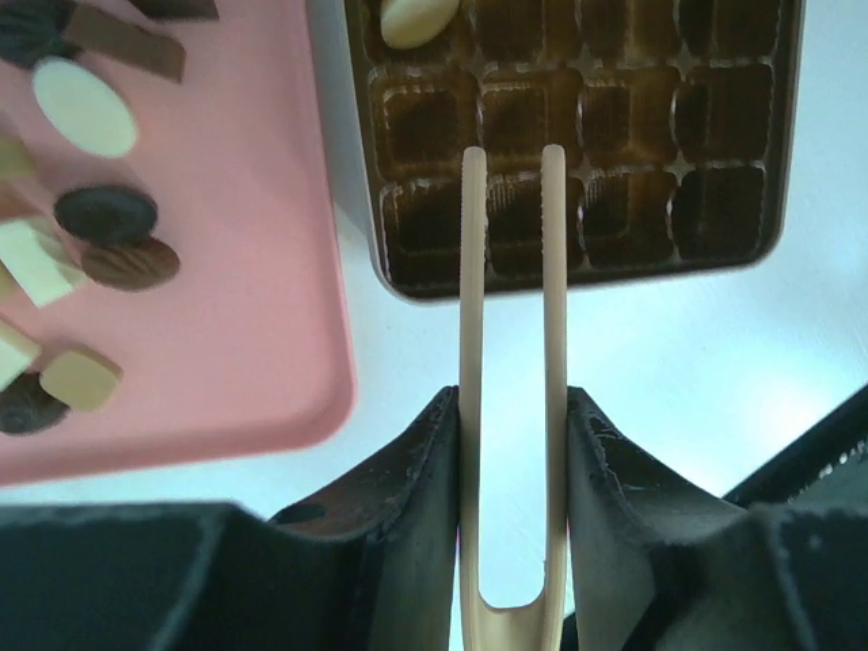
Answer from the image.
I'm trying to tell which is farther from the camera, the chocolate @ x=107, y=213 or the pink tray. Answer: The pink tray, I'd say.
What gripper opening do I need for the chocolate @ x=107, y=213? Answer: Roughly 25 mm.
